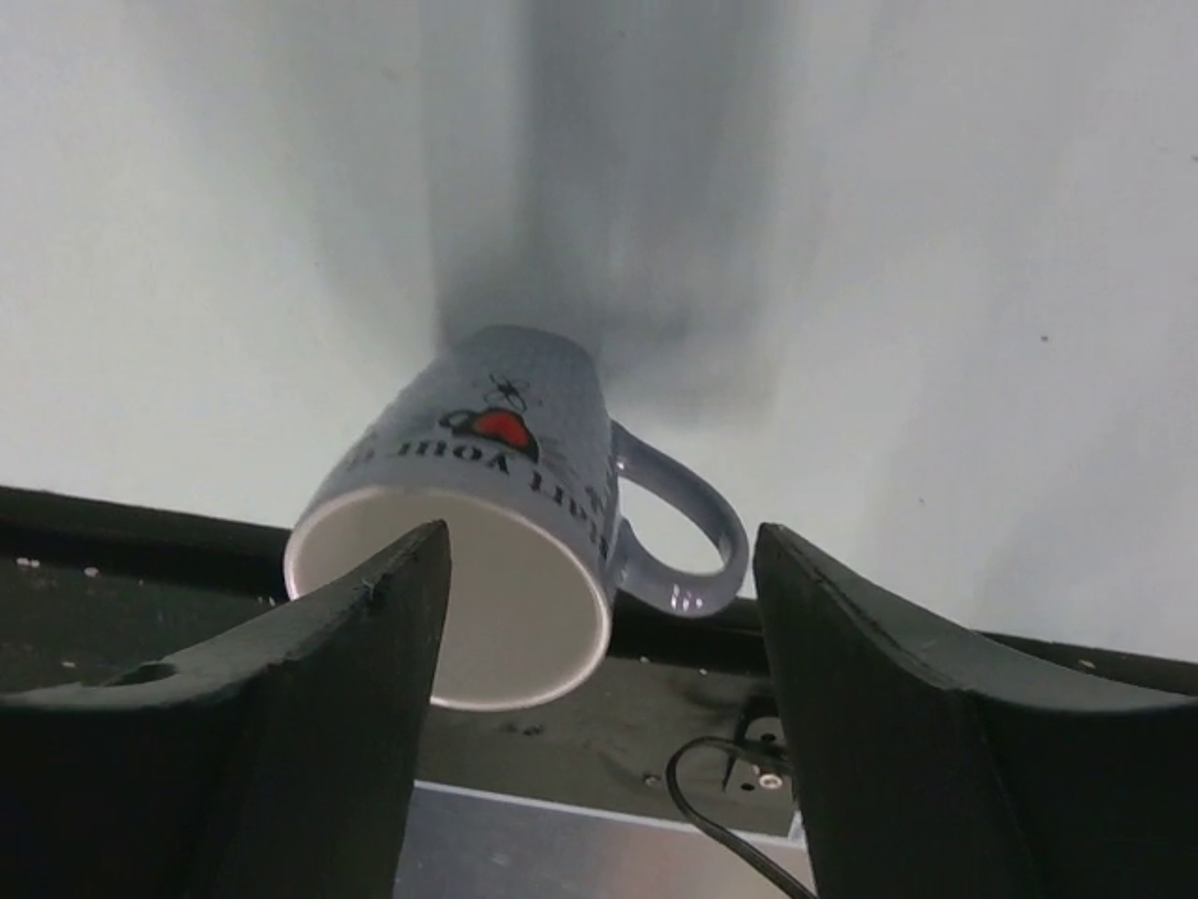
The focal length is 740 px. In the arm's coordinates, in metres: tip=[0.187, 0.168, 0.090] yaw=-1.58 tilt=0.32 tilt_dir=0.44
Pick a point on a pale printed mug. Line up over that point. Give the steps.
Pale printed mug: at (500, 444)
Going straight down, the gripper lands at: (601, 537)
Gap right in the picture ~ -0.021 m
Gap up in the picture ~ 0.017 m
Picture right, in the arm's axes = (cos(yaw), sin(yaw)) = (cos(-1.58), sin(-1.58)) = (-0.009, -1.000)
Picture up, in the arm's axes = (-sin(yaw), cos(yaw)) = (1.000, -0.009)
Move = gap right * picture right + gap up * picture up = -0.021 * (-0.009, -1.000) + 0.017 * (1.000, -0.009) = (0.017, 0.021) m
New position = tip + move = (0.187, 0.168) + (0.017, 0.021) = (0.204, 0.189) m
Distance to move = sqrt(0.017**2 + 0.021**2) = 0.027 m
Lined up already (within 0.02 m)? 0.027 >= 0.02, so no
